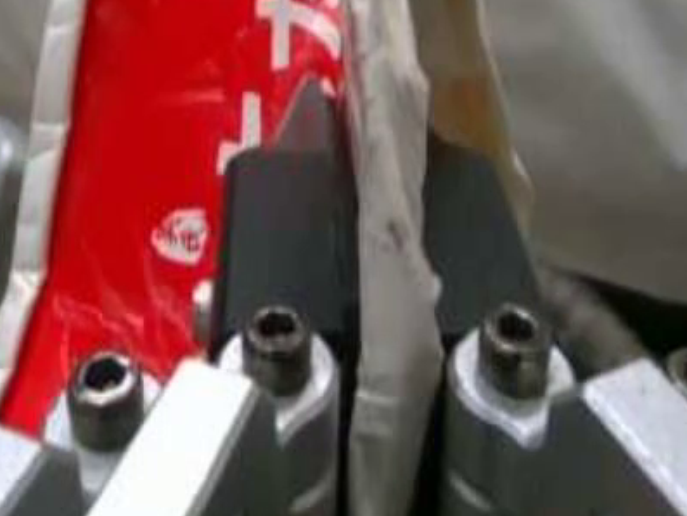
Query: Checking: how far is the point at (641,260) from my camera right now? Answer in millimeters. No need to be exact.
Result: about 435 mm
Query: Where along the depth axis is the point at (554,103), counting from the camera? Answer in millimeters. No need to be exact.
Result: about 400 mm
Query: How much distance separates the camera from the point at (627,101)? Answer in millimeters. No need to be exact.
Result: about 382 mm
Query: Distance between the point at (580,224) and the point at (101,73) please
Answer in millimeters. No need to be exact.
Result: about 328 mm
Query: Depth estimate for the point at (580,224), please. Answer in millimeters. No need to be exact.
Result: about 437 mm
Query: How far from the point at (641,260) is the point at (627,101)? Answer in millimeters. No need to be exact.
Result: about 78 mm
